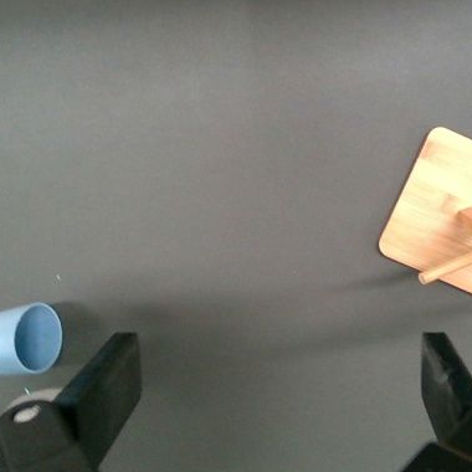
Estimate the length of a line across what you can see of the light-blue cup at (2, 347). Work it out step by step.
Actual size ≈ 6.7 cm
Edge pixels: (0, 311), (4, 375)
Apparent size = √((4 - 0)² + (375 - 311)²) = 64 px
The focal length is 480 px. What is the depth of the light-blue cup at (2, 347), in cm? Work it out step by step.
Depth = focal length · actual size / apparent size = 480 · 6.7 / 64 = 50.2 cm
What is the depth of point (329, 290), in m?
0.579
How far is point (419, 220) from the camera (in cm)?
56.0
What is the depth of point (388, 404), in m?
0.585
